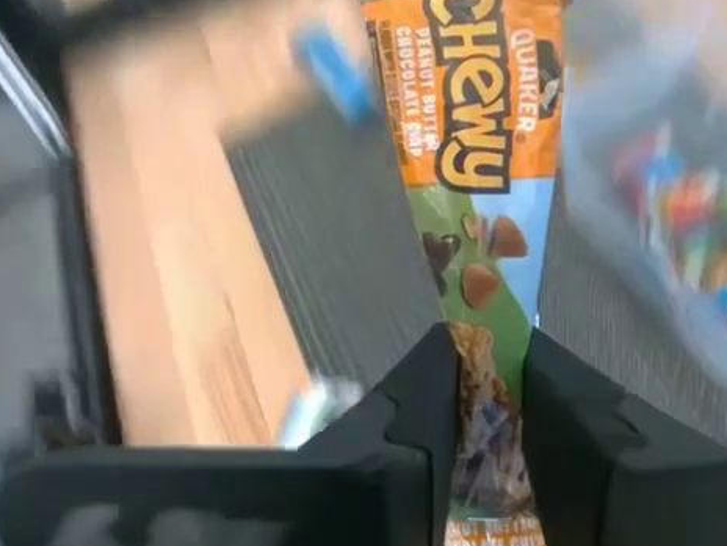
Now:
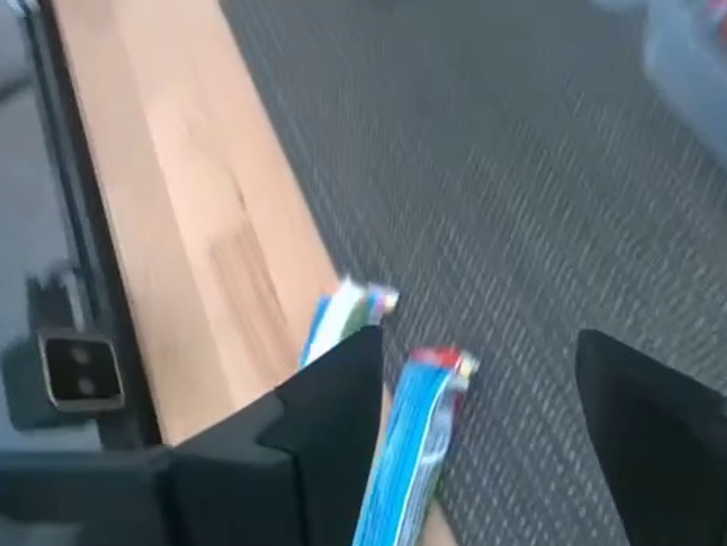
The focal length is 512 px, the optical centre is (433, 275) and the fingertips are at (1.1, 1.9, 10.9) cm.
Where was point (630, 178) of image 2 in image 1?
[561, 301]
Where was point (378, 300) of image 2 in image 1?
[343, 398]
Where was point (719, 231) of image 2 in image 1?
[632, 343]
